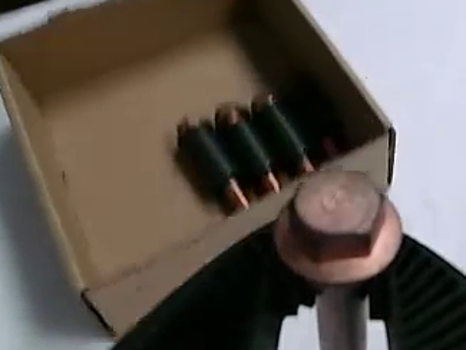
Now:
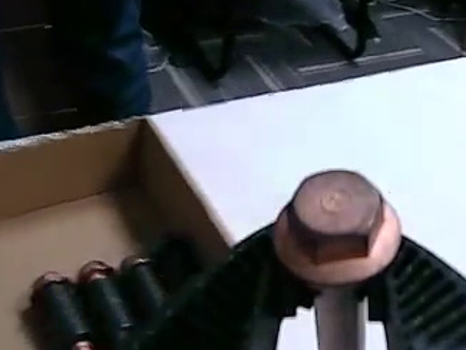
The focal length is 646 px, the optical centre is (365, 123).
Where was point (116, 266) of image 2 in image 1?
[249, 103]
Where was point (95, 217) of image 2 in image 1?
[219, 53]
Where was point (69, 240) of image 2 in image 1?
[200, 79]
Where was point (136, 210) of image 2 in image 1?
[256, 45]
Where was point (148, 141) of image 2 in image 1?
out of view
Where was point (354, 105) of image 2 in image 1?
out of view
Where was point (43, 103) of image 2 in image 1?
out of view
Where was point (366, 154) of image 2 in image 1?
out of view
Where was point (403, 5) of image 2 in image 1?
out of view
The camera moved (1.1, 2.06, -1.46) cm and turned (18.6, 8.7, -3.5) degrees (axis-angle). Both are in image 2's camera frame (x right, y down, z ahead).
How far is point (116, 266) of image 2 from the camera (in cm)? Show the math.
Match in image 1: (249, 103)
Lens distortion: small
Corrected for the turn = (249, 103) rotated by (-18.6, -8.7, 3.5) degrees = (131, 311)
Shift in y = 311 - 266 = 45 px
Pixels from centre = 311 - 123 = 188 px
Depth = (focal length × move down - pixels from centre × move ahead) / shift = (646 × 2.06 - 188 × (-1.46)) / 45 = (1330.76 - (-274.48)) / 45 = 1605.24 / 45 = 35.7 cm
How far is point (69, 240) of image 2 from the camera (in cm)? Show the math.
Match in image 1: (200, 79)
Lens distortion: small
Corrected for the turn = (200, 79) rotated by (-18.6, -8.7, 3.5) degrees = (79, 282)
Shift in y = 282 - 240 = 42 px
Pixels from centre = 282 - 123 = 159 px
Depth = (focal length × move down - pixels from centre × move ahead) / shift = (646 × 2.06 - 159 × (-1.46)) / 42 = (1330.76 - (-232.14)) / 42 = 1562.9 / 42 = 37.2 cm
